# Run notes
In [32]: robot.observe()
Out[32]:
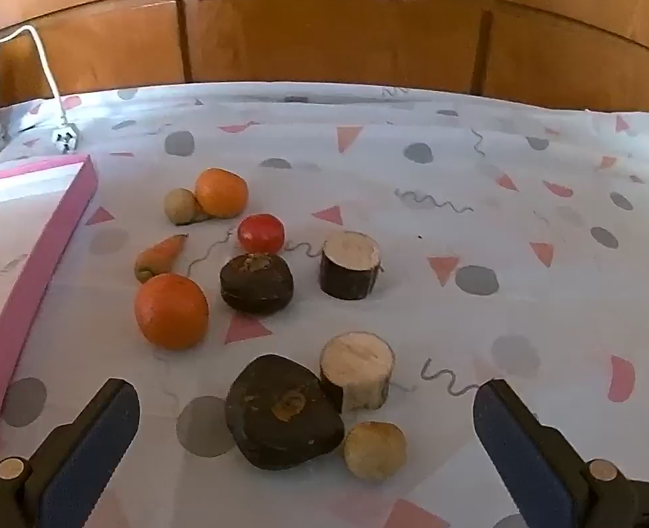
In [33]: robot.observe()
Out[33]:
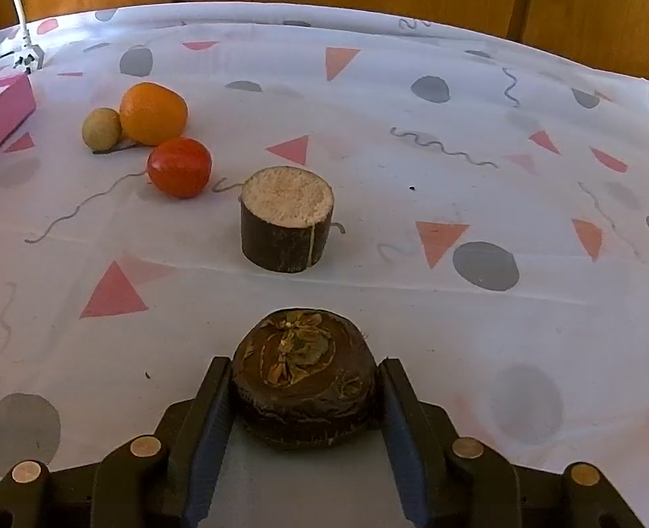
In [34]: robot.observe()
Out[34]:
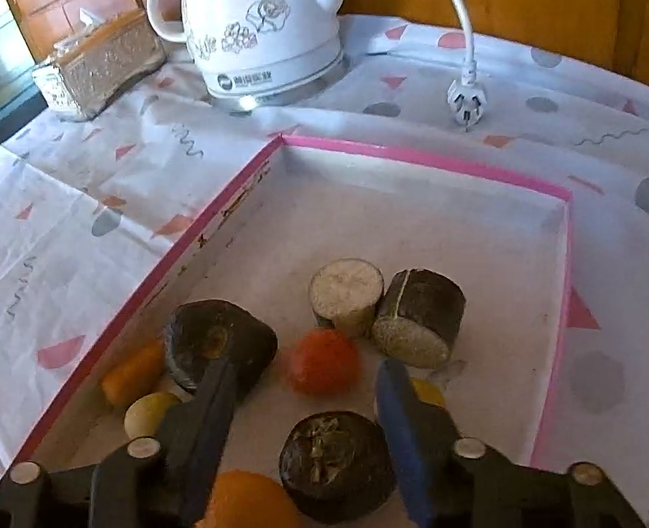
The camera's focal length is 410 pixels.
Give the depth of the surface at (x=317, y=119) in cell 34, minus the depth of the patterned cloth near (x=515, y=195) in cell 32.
-4.5 cm
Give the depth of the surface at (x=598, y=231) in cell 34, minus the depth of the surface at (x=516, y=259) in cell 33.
3.5 cm
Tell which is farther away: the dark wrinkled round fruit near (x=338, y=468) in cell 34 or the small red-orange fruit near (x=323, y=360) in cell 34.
The small red-orange fruit
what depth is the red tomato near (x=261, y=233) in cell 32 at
25.6 cm
